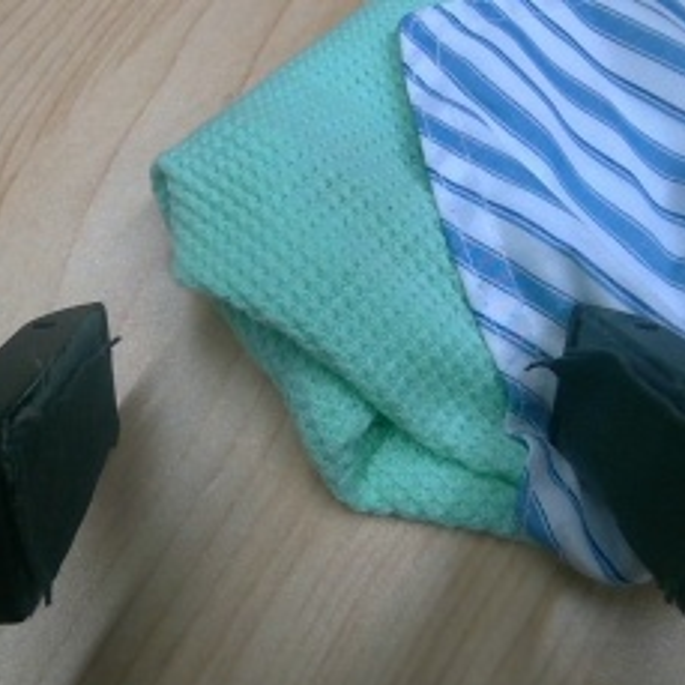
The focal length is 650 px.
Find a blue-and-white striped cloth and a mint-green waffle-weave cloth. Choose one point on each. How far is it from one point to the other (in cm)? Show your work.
Blue-and-white striped cloth: at (680, 183), depth ≈ 10.4 cm
Mint-green waffle-weave cloth: at (291, 189), depth ≈ 9.1 cm
Offset across the image ≈ 6.3 cm
Depth offset = 10.4 - 9.1 = 1.3 cm
Straight-line distance = sqrt(offset across the image^2 + depth offset^2) = sqrt(6.3^2 + 1.3^2) = 6.4 cm
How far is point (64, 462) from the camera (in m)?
0.07
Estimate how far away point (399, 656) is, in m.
0.09
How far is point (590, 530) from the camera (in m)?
0.09
